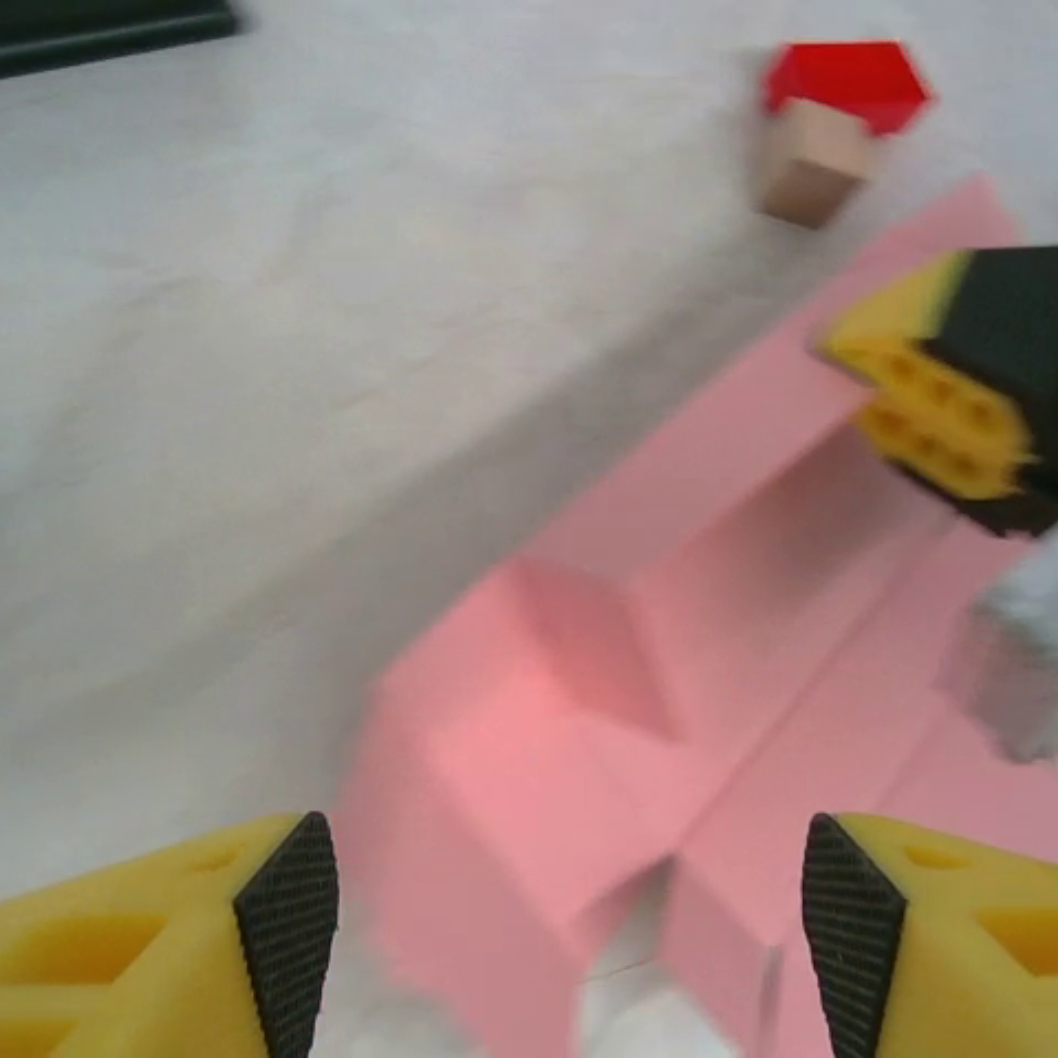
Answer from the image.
What's the small tan wooden block near (x=821, y=148)'s width?
Answer:
roughly 0.039 metres
